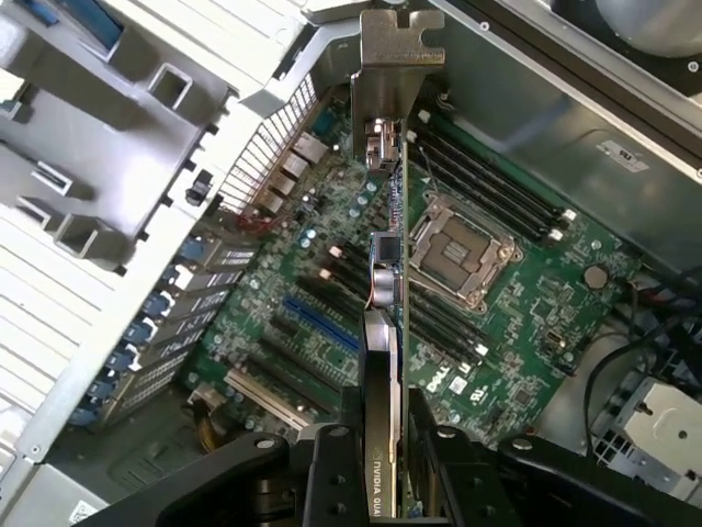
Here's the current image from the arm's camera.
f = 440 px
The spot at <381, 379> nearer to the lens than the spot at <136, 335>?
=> Yes
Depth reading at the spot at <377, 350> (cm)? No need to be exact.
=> Somewhere near 15 cm.
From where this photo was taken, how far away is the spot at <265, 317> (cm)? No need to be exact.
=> About 38 cm from the camera.
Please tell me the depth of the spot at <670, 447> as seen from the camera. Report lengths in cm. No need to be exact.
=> 29 cm, roughly.
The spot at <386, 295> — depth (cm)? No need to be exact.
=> Looks like 16 cm.
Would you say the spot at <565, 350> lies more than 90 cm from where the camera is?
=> No
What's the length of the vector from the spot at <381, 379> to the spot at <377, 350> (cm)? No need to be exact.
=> Roughly 1 cm.
